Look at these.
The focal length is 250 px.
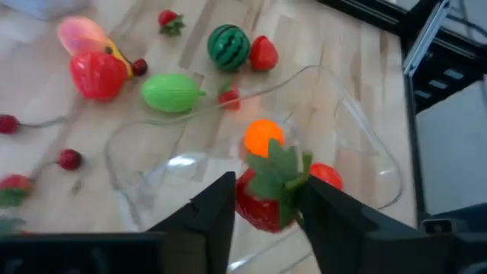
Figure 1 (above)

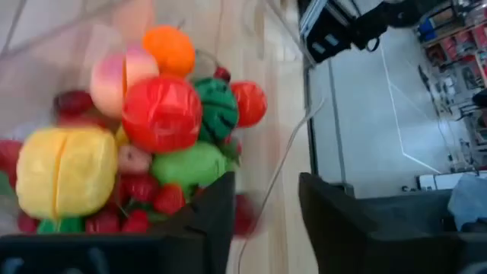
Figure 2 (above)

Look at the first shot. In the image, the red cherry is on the left.
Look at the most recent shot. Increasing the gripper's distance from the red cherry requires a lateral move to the right.
